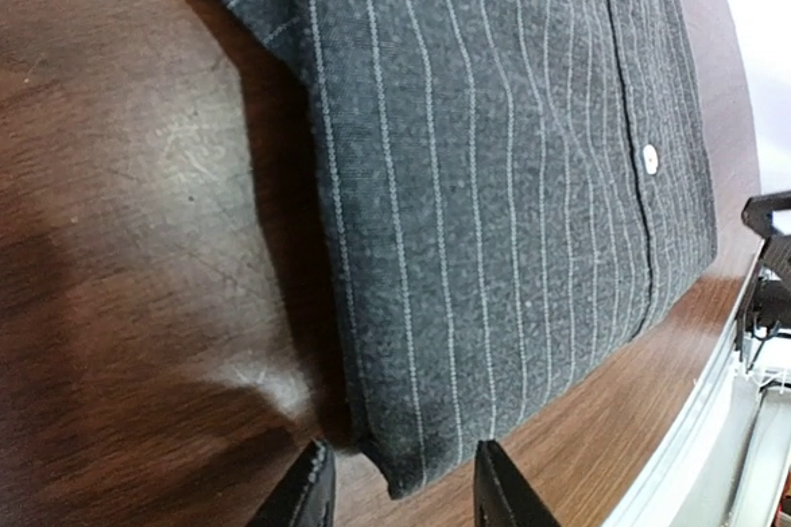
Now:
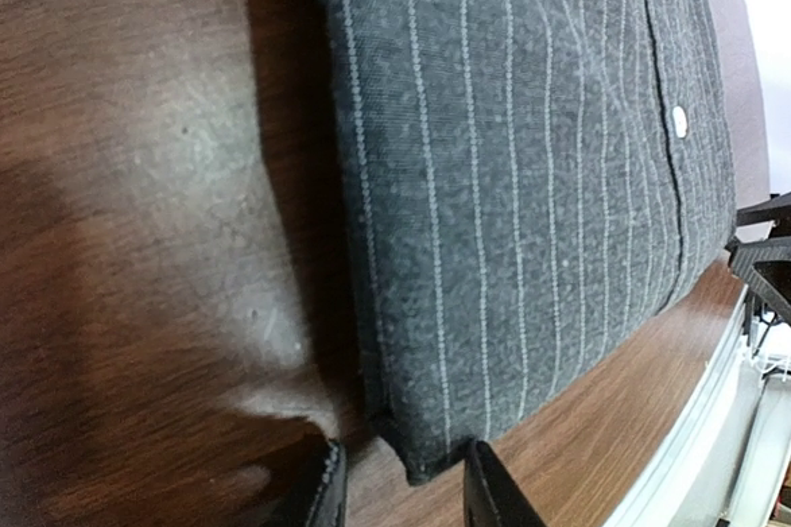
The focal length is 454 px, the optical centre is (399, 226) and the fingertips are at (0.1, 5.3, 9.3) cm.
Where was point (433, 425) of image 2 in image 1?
[409, 447]
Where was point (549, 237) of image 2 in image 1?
[512, 282]
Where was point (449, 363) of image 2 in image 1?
[421, 394]
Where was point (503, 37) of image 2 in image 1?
[466, 108]
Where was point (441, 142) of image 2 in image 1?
[409, 209]
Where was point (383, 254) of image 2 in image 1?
[360, 305]
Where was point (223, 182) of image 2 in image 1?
[225, 242]
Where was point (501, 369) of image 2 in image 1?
[471, 399]
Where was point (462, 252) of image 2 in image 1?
[430, 301]
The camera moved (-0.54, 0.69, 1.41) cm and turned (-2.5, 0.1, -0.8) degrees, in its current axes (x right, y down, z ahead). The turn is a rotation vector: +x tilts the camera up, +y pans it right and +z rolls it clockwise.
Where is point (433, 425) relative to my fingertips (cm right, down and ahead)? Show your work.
In image 1: (409, 447)
Lens distortion: noticeable, but triangulation still works here
Without the rotation = (409, 447) rotated by (2.5, -0.1, 0.8) degrees = (405, 423)
Parallax in x = 405 - 433 = -28 px
Pixels from centre = 405 - 399 = 6 px
Depth = (focal length * move right - pixels from centre * move ahead) / parallax = (454 * (-0.54) - 6 * 1.41) / (-28) = (-245.16 - 8.46) / (-28) = -253.62 / (-28) = 9.1 cm
Right of the camera ≈ 0.7 cm
Down from the camera ≈ 4.2 cm
From the fingertips = (right, down, depth) - fingertips = (0.7, 4.2, 9.1) - (0.1, 5.3, 9.3) = (0.6, -1.1, -0.2) cm
If I closed now, would that point be between the fingertips? maybe
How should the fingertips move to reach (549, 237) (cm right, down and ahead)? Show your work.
In image 1: (512, 282)
Lens distortion: small
Without the rotation = (512, 282) rotated by (2.5, -0.1, 0.8) degrees = (510, 264)
Parallax in x = 510 - 549 = -39 px
Pixels from centre = 510 - 399 = 111 px
Depth = (focal length * move right - pixels from centre * move ahead) / parallax = (454 * (-0.54) - 111 * 1.41) / (-39) = (-245.16 - 156.51) / (-39) = -401.67 / (-39) = 10.3 cm
Right of the camera = (x - centre x) * depth / focal length = (549 - 399) * 10.3 / 454 = 3.4 cm
Down from the camera = (y - centre y) * depth / focal length = (237 - 226) * 10.3 / 454 = 0.2 cm
From the fingertips = (right, down, depth) - fingertips = (3.4, 0.2, 10.3) - (0.1, 5.3, 9.3) = (3.3, -5.1, 1.0) cm
If I closed now, would that point be between the fingertips? no
